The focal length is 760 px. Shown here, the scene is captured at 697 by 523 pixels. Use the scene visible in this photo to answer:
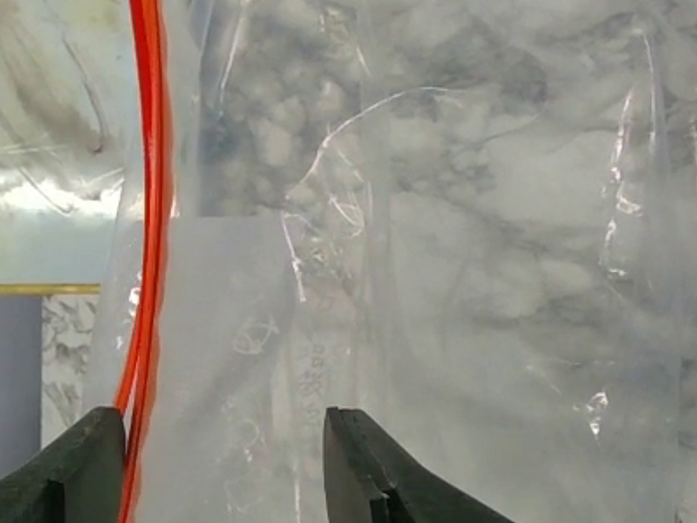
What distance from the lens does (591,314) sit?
29.4 centimetres

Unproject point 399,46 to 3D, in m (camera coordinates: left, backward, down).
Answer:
(-0.021, -0.352, -0.095)

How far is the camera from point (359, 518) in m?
0.10

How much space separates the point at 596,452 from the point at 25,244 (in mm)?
326

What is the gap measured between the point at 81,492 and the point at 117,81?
14.24 inches

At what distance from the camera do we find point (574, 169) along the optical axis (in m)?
0.30

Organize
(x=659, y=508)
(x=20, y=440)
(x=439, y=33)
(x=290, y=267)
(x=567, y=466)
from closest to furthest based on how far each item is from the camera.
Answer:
(x=659, y=508), (x=567, y=466), (x=439, y=33), (x=290, y=267), (x=20, y=440)

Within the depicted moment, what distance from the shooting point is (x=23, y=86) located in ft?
1.39

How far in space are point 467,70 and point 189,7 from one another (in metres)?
0.19

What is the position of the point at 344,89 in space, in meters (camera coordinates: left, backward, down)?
(0.004, -0.376, -0.082)

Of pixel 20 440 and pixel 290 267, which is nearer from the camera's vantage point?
pixel 290 267

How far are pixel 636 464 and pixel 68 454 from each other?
0.23 meters

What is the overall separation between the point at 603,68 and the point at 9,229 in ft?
1.07

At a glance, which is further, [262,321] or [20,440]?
[20,440]

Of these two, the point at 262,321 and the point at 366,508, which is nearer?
the point at 366,508

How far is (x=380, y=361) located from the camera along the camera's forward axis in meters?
0.37

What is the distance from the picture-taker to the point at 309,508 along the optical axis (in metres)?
0.40

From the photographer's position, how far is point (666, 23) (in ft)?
0.90

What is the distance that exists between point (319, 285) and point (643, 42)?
18.4 centimetres

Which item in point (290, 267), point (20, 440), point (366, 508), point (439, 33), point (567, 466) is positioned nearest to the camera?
point (366, 508)

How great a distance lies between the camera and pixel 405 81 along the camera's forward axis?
1.150 ft

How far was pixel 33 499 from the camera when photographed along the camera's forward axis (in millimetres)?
88

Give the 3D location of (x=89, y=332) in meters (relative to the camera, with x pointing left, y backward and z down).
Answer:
(0.203, -0.570, 0.055)
